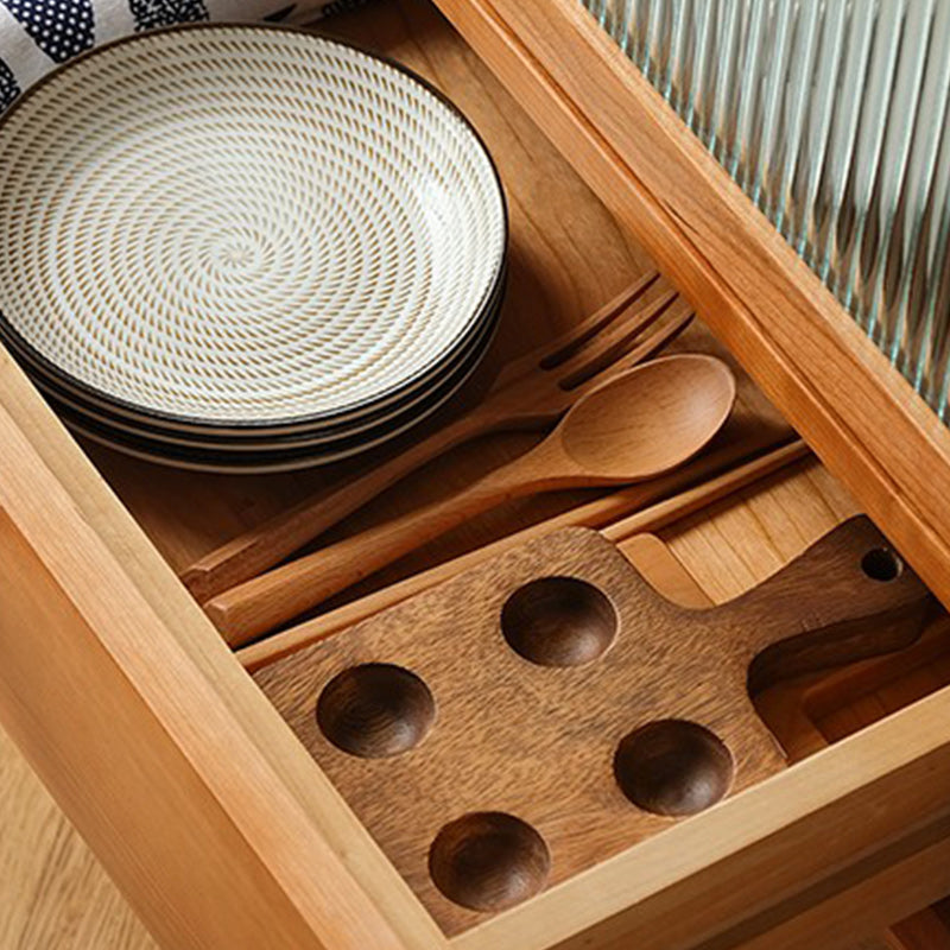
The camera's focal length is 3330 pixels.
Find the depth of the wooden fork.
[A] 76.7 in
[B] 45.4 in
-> [B] 45.4 in
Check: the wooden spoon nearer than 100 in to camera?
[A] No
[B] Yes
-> [B] Yes
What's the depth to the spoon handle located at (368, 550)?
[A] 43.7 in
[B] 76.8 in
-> [A] 43.7 in
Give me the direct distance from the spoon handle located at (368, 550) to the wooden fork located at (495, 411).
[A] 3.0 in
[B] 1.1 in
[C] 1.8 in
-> [A] 3.0 in
